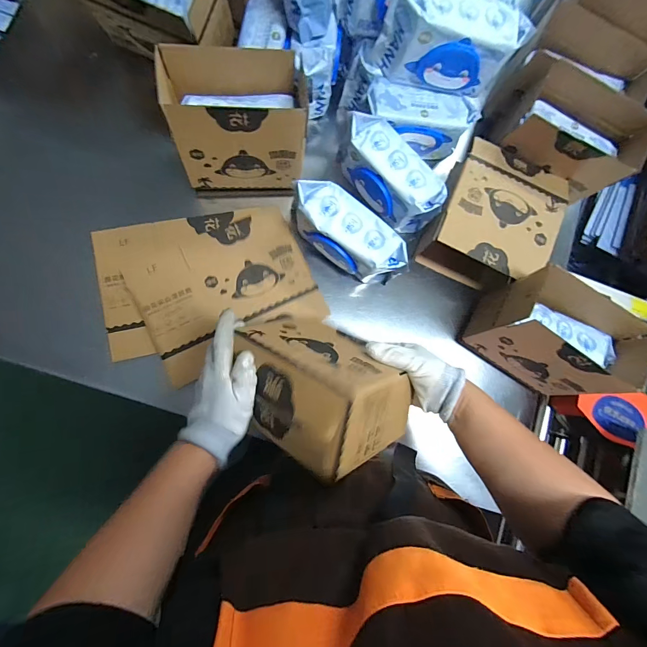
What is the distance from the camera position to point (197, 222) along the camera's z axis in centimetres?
59.5

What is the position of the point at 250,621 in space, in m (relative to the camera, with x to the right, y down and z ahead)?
(-0.043, 0.177, 0.207)

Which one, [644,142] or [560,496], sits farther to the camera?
[644,142]

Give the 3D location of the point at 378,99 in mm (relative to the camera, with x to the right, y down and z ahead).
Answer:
(89, -361, 559)

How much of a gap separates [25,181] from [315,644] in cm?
90.6

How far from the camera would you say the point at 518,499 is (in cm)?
36.9

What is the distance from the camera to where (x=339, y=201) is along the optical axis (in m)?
0.53

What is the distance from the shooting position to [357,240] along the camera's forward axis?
1.726 feet

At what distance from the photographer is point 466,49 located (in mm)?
505

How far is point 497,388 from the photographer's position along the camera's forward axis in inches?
24.90

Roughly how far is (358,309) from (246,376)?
0.29 metres

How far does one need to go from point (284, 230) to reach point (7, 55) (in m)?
0.59

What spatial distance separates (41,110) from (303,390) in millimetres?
803

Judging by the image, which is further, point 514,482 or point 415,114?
point 415,114

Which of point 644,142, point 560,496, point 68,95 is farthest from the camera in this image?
point 68,95

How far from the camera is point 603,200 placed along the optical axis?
0.78 meters

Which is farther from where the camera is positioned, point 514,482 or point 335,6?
point 335,6

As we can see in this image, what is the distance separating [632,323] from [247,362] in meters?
0.56

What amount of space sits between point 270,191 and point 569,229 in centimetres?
58.6

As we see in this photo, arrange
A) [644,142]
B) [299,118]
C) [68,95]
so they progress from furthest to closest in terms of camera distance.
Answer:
[68,95] > [644,142] > [299,118]

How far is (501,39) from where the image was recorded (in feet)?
1.61

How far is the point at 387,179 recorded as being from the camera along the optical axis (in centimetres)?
54.9

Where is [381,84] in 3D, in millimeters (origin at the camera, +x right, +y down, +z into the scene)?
(94, -385, 562)
